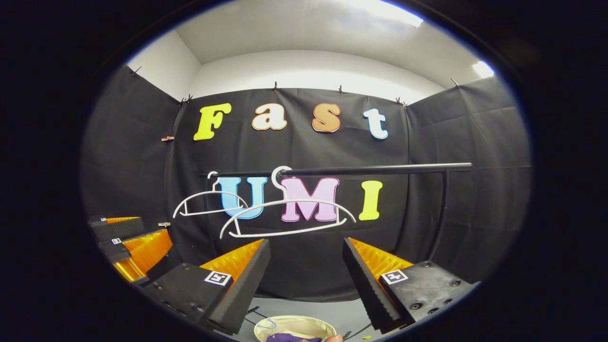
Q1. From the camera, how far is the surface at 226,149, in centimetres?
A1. 87.8 centimetres from the camera.

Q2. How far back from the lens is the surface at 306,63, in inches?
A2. I'd say 46.4 inches.

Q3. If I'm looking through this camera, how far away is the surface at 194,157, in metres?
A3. Approximately 0.830 metres.

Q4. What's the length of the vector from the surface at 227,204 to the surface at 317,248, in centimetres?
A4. Close to 64.2 centimetres.

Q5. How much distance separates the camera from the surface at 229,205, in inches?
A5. About 33.1 inches.

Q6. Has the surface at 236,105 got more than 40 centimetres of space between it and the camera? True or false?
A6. true

